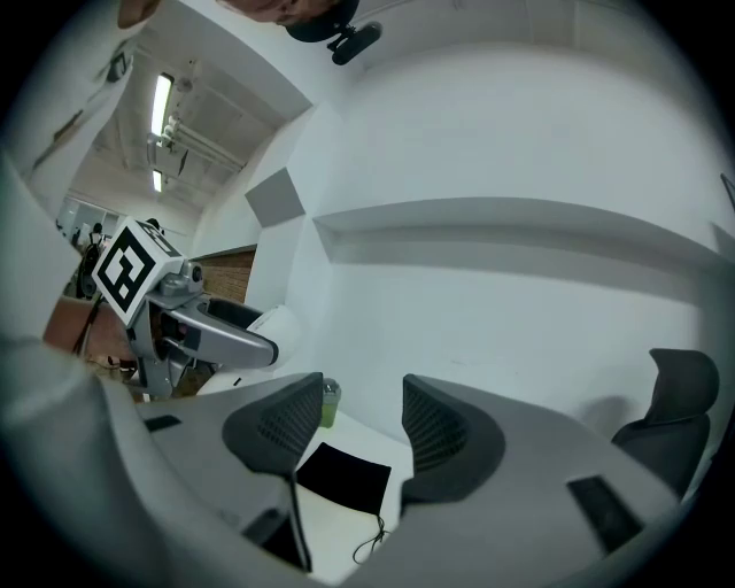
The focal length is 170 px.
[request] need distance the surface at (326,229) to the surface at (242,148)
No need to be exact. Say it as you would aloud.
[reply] Two hundred seventy-two centimetres.
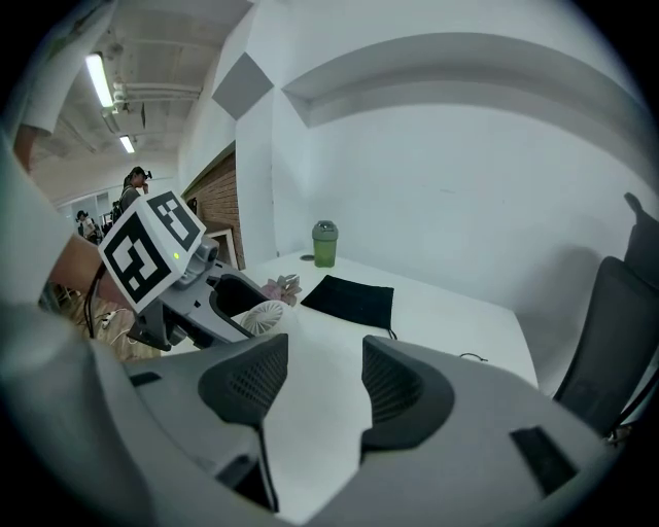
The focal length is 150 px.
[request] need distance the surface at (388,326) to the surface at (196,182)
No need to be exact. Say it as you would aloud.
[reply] Three hundred thirty-one centimetres.
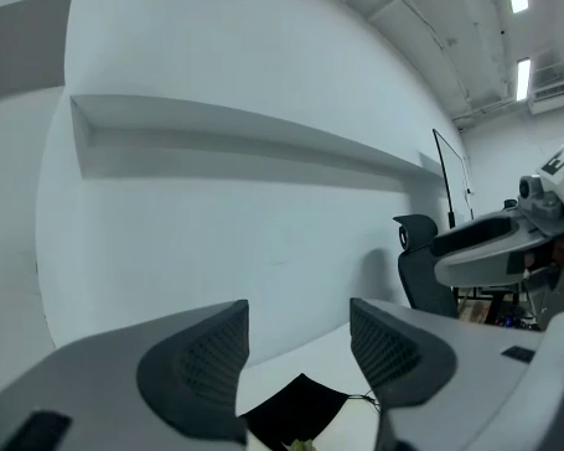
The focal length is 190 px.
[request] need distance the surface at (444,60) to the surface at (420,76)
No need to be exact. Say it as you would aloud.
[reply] Forty centimetres.
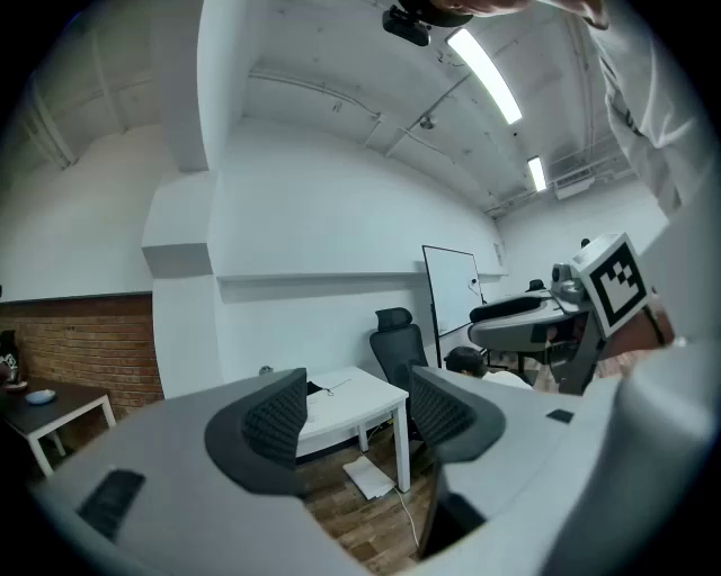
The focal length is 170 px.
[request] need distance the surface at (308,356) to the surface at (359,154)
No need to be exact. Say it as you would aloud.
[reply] Two hundred five centimetres.
